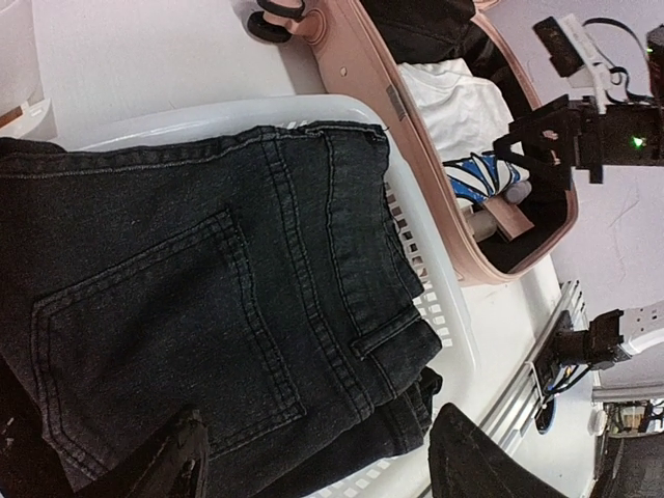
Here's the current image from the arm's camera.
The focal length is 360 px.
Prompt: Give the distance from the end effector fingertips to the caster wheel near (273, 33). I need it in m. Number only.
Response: 0.384

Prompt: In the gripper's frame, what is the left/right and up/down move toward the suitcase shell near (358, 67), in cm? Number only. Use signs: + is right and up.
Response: +3.5, +10.6

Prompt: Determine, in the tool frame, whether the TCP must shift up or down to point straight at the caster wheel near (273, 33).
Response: up

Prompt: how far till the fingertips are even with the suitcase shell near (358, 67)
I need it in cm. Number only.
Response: 28.8

